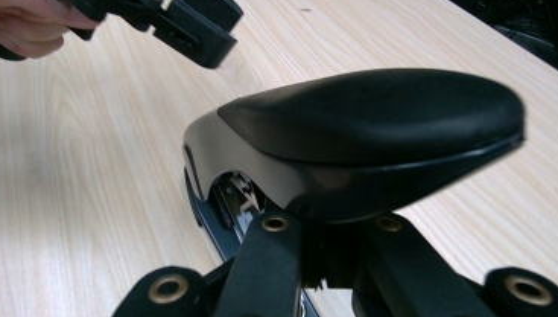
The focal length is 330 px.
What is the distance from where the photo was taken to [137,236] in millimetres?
247

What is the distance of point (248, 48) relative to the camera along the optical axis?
390 millimetres

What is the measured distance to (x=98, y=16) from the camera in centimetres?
15.5

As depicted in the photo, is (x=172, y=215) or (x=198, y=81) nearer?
(x=172, y=215)

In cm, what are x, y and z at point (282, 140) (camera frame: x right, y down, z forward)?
(0.1, -0.4, 7.4)

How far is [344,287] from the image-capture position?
0.276 ft

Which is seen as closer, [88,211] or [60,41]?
[60,41]

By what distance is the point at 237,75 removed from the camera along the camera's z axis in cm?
36.0

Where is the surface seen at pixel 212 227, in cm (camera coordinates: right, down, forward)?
(-4.8, 5.0, 24.0)

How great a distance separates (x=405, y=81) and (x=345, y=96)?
0.47 inches

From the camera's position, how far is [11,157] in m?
0.28

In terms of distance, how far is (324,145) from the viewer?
2.53 inches

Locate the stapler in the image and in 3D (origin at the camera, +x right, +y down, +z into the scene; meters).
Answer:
[371, 128], at (0.016, -0.005, 0.058)

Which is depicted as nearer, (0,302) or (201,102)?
(0,302)

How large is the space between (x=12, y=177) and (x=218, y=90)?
191 mm

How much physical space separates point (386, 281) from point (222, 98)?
298mm

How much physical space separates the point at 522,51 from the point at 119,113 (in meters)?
0.49

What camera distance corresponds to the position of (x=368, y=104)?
2.48 inches
